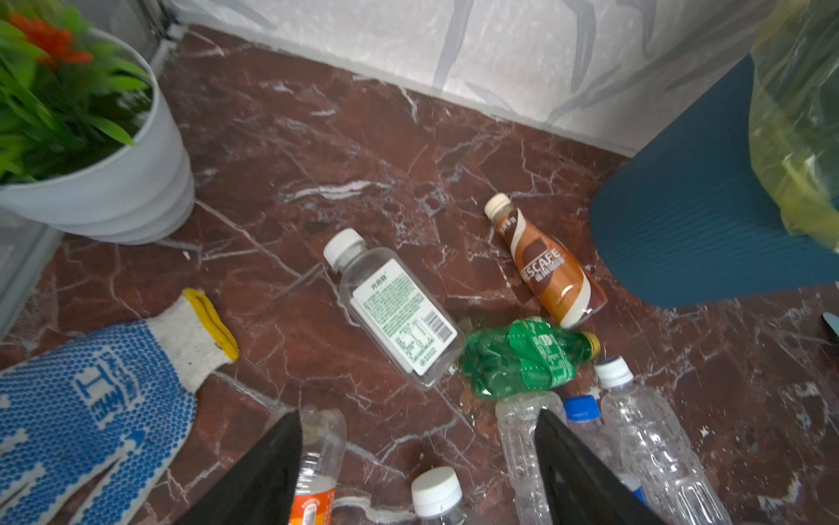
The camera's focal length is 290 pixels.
Moving from the crushed green bottle at (525, 356) to the blue-dotted glove, does the horizontal pixel coordinate increase? No.
Facing the camera, which way do I nudge the blue-dotted glove so it gets nearer the white-capped bottle at (386, 298), my left or right? Left.
Which side, left or right, should the arm veer to avoid clipping the brown bottle at (552, 270)? Left.
If a push sent the crushed green bottle at (525, 356) sliding away from the white-capped bottle at (386, 298), which direction would it head from the camera's viewpoint, left or right? Right.
Which of the brown bottle at (552, 270) or the blue-dotted glove sits with a smaller gap to the image's lower border? The blue-dotted glove.
Moving the brown bottle at (552, 270) the least distance sideways to touch a side border, which border, right or left, would it touch? Right.
